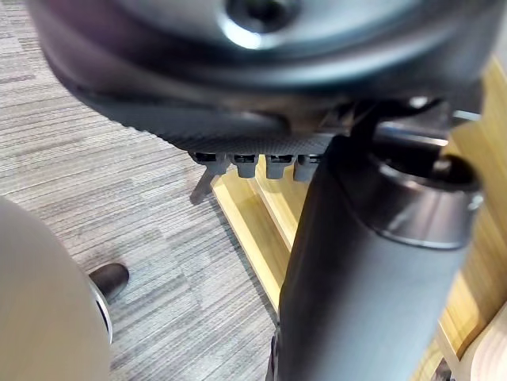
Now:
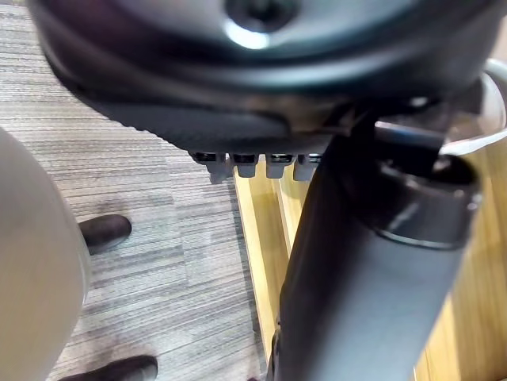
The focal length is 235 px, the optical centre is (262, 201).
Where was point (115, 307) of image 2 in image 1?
[136, 355]
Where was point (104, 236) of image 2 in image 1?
[104, 287]
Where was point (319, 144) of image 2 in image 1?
on the gripper
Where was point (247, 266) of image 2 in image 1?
[252, 272]
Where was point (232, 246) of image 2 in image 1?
[232, 258]
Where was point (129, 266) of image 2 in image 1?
[138, 310]
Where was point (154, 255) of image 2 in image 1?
[160, 292]
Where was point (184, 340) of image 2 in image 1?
[215, 363]
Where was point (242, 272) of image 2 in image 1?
[249, 280]
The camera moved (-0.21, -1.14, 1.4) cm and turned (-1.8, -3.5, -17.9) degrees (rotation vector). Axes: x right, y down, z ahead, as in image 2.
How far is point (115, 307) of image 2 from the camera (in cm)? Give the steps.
Match in image 1: (136, 355)
Lens distortion: small
Without the rotation = (136, 355) rotated by (1.8, 3.5, 17.9) degrees = (118, 298)
Parallax in y = 298 - 307 = -9 px, too small to triangulate
Depth by eye: about 47.3 cm
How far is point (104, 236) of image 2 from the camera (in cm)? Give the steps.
Match in image 1: (104, 287)
Lens distortion: small
Without the rotation = (104, 287) rotated by (1.8, 3.5, 17.9) degrees = (108, 228)
Parallax in y = 228 - 236 = -8 px, too small to triangulate
Depth by eye: about 44.8 cm
